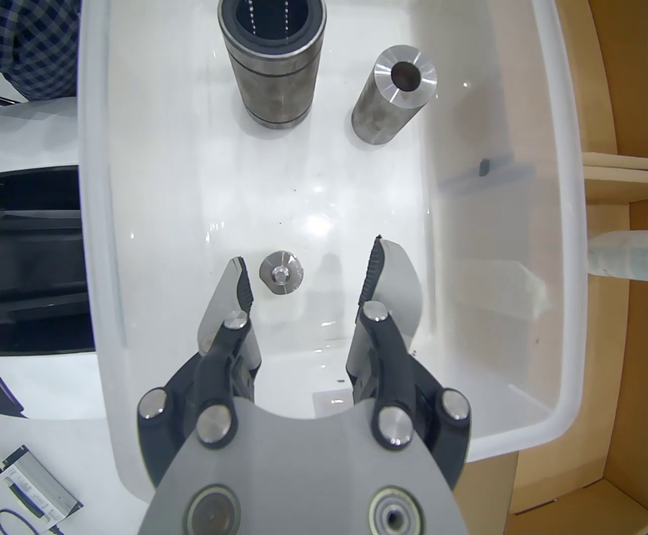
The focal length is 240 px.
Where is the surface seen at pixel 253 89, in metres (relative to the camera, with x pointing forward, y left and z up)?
(0.134, 0.035, 0.095)

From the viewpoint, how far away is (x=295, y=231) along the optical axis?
18.3 centimetres

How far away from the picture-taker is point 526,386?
11.8cm

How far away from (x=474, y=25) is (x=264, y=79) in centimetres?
12.8

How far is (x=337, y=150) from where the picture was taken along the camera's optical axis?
0.183 meters

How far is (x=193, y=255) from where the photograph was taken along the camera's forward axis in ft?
0.574

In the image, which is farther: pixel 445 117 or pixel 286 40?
pixel 445 117

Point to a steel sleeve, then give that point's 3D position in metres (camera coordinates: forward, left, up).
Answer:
(394, 97), at (0.133, -0.045, 0.091)

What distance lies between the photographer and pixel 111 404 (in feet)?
0.258

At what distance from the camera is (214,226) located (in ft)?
0.579

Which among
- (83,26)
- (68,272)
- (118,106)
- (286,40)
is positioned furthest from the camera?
(68,272)

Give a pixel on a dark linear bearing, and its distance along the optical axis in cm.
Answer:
[272,66], 11.2 cm

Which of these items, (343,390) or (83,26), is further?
(343,390)

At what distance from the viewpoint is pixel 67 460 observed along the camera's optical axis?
499 mm

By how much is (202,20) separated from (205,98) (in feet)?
0.199

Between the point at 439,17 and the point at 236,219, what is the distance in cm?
20.4

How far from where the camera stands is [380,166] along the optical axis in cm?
18.6

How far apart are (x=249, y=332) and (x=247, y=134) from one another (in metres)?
0.150

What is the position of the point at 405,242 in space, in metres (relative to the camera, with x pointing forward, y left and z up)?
(0.192, -0.072, 0.012)
